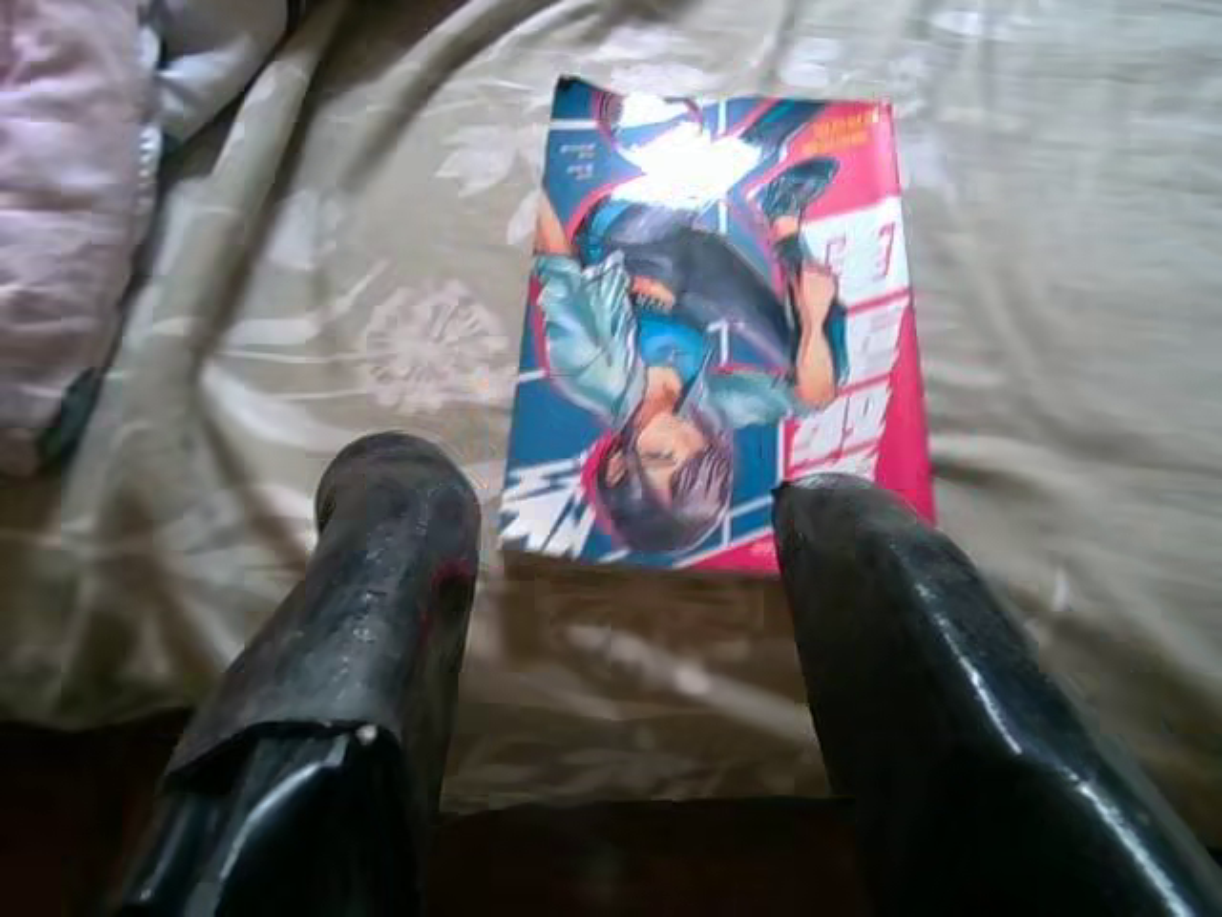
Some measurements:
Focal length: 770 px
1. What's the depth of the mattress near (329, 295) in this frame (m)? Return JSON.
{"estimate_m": 0.273}
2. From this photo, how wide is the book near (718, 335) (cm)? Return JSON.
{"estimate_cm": 13.1}
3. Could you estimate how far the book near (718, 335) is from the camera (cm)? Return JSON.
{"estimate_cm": 25.5}
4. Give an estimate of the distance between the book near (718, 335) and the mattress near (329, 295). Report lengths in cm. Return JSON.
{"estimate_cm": 13.9}
